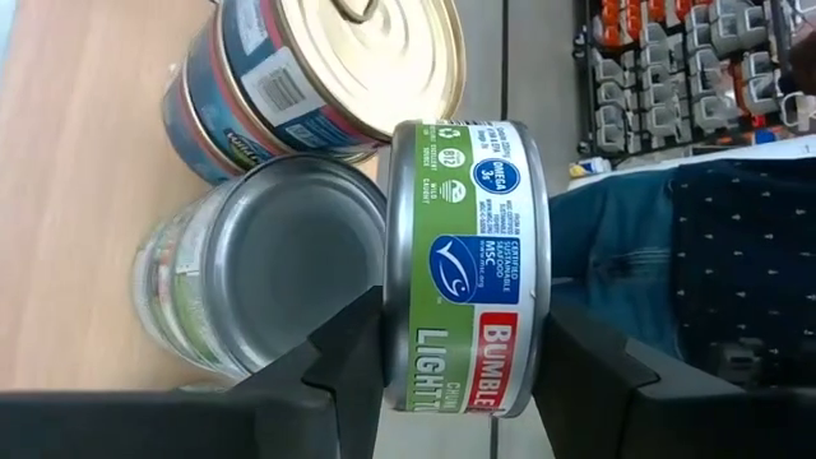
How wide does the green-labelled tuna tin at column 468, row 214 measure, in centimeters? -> 3.3 cm
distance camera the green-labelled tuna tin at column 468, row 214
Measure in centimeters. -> 8.4 cm
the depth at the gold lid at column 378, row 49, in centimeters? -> 13.6 cm
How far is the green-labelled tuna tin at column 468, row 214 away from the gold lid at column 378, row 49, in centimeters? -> 8.1 cm
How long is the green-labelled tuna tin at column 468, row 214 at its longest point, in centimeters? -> 6.7 cm
